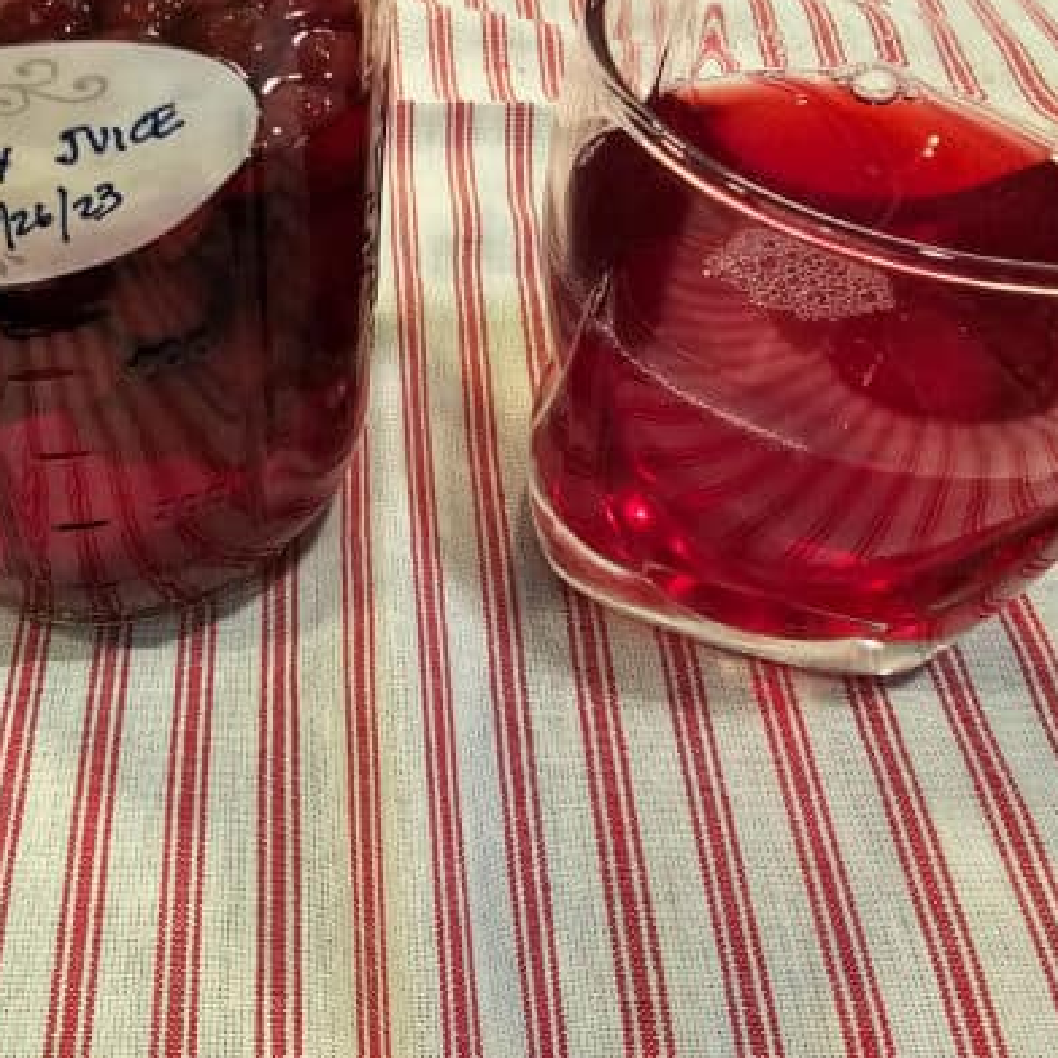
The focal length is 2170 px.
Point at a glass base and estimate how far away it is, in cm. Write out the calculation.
Position in the image: (708, 630)
Edges: (541, 549), (902, 673)
Size in the image = sqrt((902 - 541)^2 + (673 - 549)^2) = 382 px
Real size: about 6.1 cm
Distance from the camera = focal length * real size / size in the image = 2170 * 6.1 / 382 = 34.7 cm
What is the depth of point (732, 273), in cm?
30.1
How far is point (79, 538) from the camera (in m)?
0.322
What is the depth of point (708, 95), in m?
0.362
